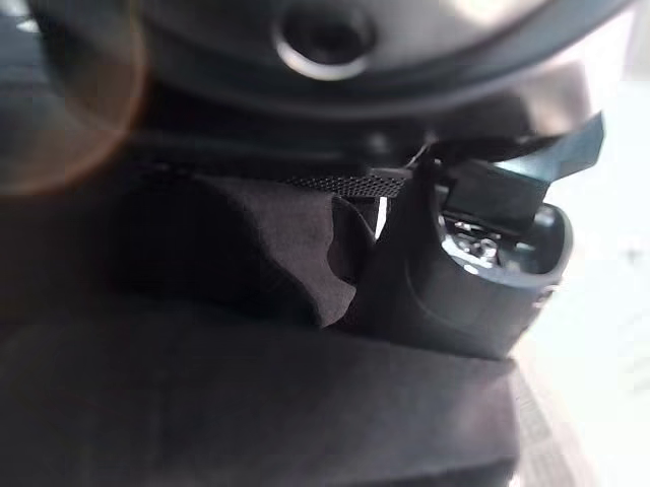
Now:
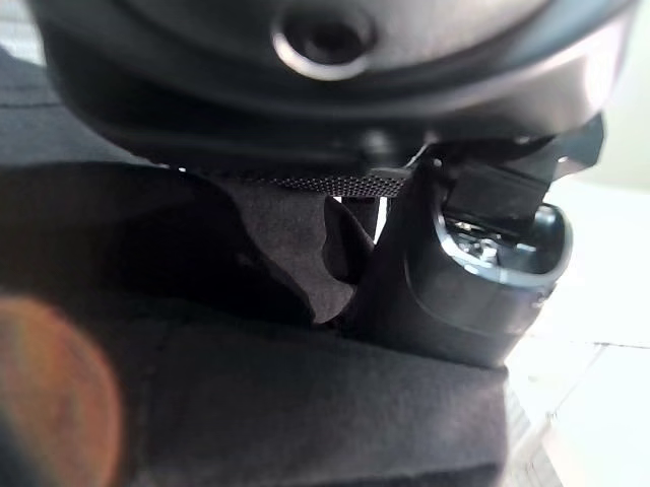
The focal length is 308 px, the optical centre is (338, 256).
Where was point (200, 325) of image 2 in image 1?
on the gripper
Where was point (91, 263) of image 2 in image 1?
moved
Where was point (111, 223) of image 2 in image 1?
moved
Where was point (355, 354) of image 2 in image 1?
on the gripper
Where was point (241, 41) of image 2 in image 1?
on the gripper
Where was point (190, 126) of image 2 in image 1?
on the gripper
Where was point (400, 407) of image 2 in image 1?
moved
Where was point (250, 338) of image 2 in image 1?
on the gripper
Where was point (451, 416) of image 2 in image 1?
moved
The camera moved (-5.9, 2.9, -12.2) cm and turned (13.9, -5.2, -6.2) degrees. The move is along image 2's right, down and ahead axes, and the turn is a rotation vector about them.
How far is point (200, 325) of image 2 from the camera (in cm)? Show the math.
In image 1: it moves with the camera, so can't triangulate
Depth by eye ≈ 6.1 cm
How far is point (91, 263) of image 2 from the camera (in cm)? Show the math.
In image 1: it moved, so can't triangulate
Depth by eye ≈ 6.1 cm
